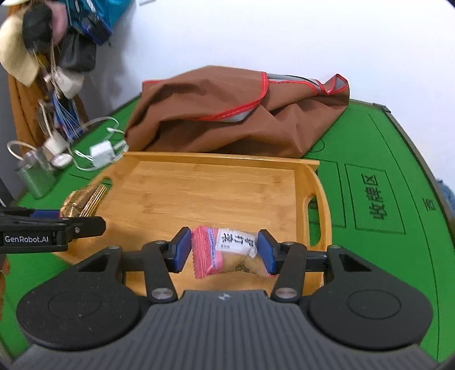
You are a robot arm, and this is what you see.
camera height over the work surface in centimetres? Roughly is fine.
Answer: 24
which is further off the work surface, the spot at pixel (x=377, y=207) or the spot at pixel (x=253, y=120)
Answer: spot at pixel (x=253, y=120)
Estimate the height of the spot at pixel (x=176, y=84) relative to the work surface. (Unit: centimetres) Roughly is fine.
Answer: 13
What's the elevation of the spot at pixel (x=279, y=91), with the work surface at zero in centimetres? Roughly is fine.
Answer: 10
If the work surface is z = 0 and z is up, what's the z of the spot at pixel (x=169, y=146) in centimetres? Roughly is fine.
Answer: 3
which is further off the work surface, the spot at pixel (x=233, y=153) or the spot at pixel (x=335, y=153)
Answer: spot at pixel (x=233, y=153)
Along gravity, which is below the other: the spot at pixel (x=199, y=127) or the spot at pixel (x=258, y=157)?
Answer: spot at pixel (x=258, y=157)
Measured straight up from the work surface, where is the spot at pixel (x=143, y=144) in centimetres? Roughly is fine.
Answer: 4
